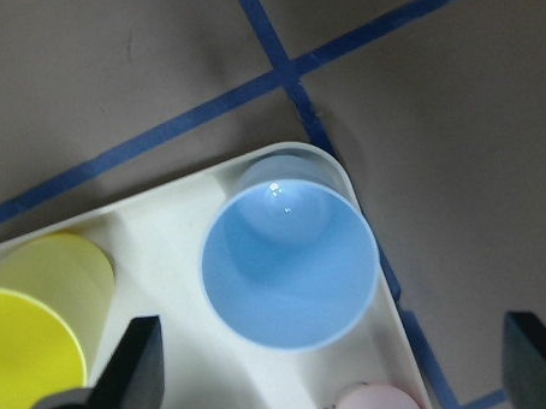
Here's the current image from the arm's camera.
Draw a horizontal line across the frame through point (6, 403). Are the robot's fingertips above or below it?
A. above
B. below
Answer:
A. above
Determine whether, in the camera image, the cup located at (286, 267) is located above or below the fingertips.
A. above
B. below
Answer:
A. above
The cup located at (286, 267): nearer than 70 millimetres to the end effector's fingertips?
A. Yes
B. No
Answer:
B. No
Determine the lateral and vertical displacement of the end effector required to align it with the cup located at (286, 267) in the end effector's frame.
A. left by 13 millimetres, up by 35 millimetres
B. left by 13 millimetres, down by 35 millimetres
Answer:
B. left by 13 millimetres, down by 35 millimetres
